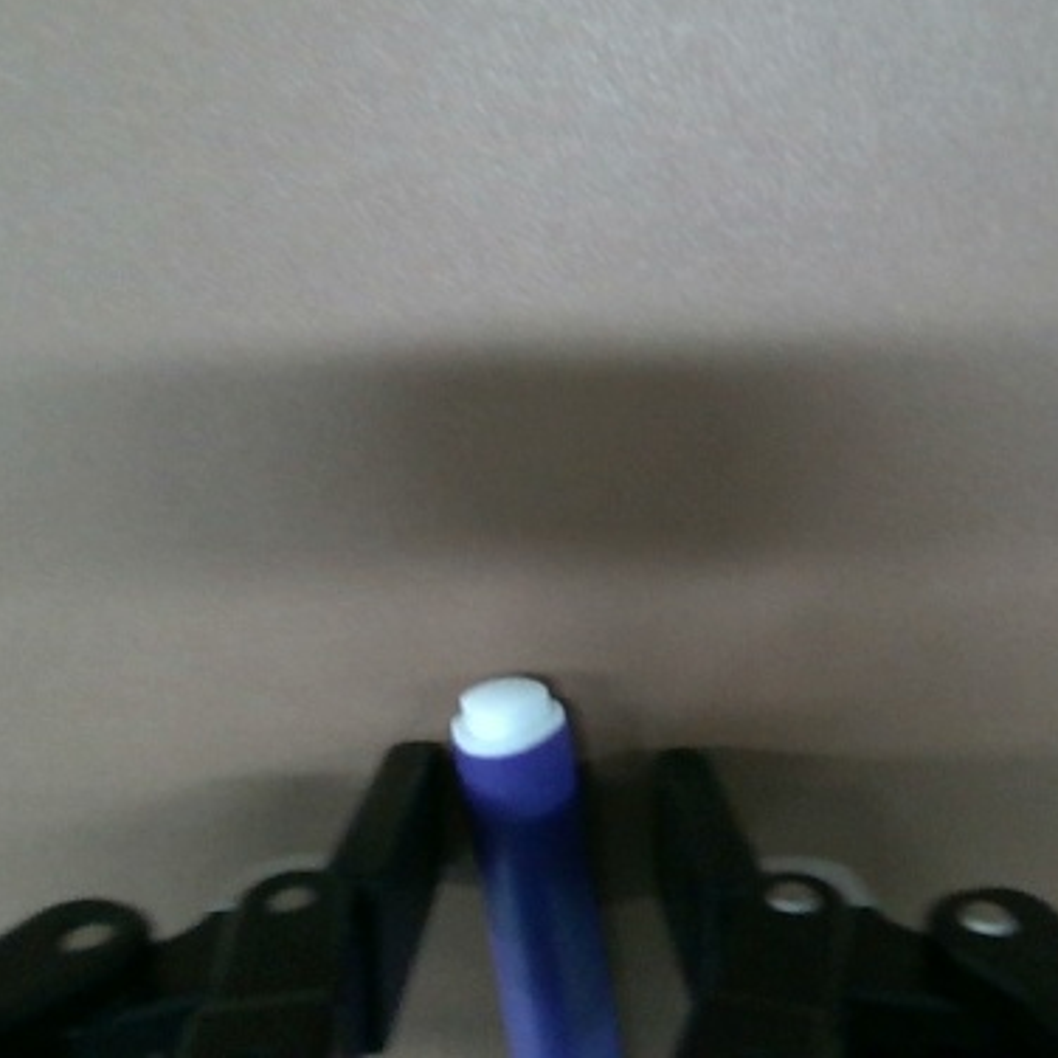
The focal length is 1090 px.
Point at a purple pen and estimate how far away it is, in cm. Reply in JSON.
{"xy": [510, 733], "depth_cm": 13.8}
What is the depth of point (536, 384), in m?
0.138
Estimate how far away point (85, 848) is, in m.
0.152
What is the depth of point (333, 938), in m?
0.109
